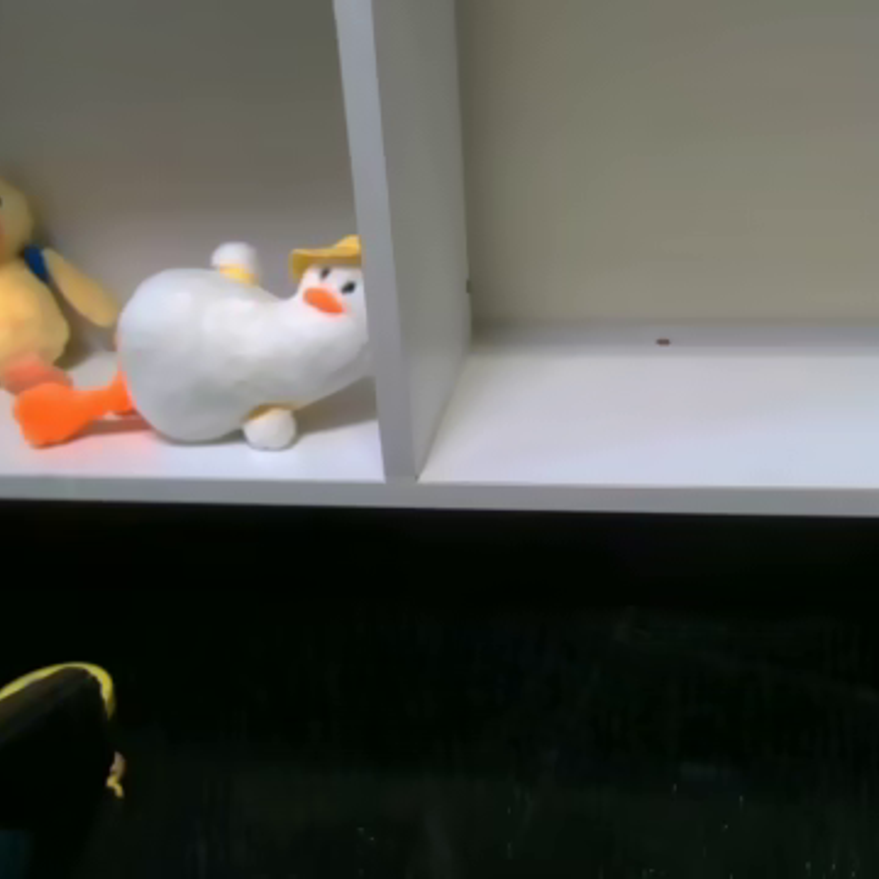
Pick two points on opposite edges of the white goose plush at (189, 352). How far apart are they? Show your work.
Physical size ≈ 7.4 cm
Endpoints: (185, 269), (195, 440)
Size in the image = √((195 − 185)² + (440 − 269)²) = 171 px
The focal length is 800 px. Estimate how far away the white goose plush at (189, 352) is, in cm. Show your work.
Distance from the camera = focal length × physical size / size in the image = 800 × 7.4 / 171 = 34.6 cm
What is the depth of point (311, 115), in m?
0.430
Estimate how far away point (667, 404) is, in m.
0.382
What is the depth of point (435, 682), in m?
0.347
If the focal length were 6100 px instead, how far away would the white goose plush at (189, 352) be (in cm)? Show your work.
Distance from the camera = focal length × physical size / size in the image = 6100 × 7.4 / 171 = 264.0 cm
